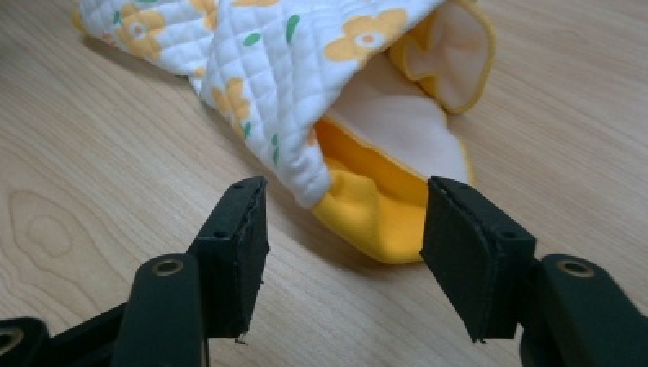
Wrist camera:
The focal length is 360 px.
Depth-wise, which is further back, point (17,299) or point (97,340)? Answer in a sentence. Point (17,299) is the farther one.
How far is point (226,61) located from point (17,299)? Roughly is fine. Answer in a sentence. The distance is about 5 inches.
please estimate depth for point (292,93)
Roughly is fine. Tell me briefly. Depth: 5 inches.
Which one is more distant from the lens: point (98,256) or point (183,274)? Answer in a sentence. The more distant is point (98,256).
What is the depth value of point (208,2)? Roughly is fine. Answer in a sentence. I'd say 7 inches.
